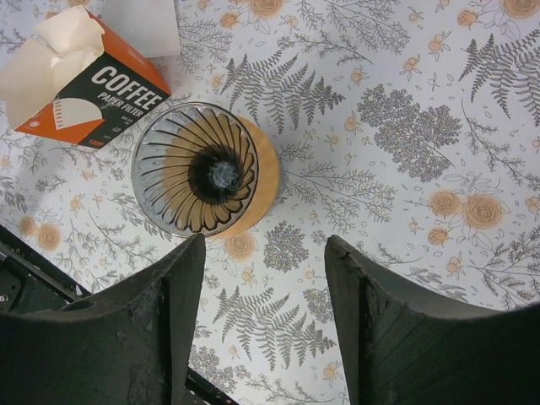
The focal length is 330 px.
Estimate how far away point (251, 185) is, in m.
0.260
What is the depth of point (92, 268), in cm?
46.9
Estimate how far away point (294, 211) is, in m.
0.413
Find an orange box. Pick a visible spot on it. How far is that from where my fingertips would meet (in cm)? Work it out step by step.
Where the fingertips would meet: pixel (263, 242), depth ≈ 14.9 cm
Orange box: pixel (115, 90), depth ≈ 37.2 cm
Forward = object depth − fingertip depth = 37.2 − 14.9 = 22.3 cm
Right of the fingertips ≈ -17.2 cm
Down from the fingertips ≈ -14.6 cm
Total distance = √(forward² + right² + down²) = √(22.3² + (-17.2)² + (-14.6)²) = 31.7 cm
